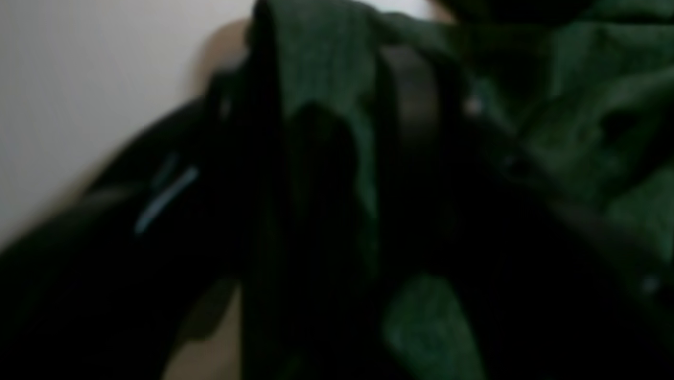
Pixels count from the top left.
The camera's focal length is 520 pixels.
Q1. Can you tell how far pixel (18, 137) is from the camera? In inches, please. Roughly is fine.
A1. 4 in

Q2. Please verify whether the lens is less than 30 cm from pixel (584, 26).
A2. Yes

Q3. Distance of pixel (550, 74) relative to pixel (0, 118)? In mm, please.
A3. 130 mm

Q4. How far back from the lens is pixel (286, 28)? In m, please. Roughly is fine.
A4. 0.11 m

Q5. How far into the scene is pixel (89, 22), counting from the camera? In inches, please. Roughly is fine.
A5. 4 in

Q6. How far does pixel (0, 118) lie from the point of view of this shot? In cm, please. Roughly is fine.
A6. 10 cm

